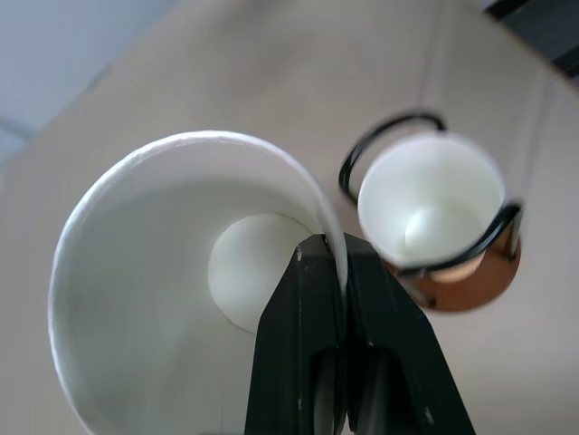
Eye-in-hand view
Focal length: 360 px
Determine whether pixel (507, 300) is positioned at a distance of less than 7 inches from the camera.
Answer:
Nope
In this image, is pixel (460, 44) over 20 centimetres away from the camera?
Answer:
Yep
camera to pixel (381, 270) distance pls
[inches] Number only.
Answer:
2.8
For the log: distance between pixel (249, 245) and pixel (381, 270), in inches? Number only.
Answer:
3.0
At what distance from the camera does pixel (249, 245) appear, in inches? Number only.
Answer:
5.5
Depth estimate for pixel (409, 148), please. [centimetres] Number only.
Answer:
20.7
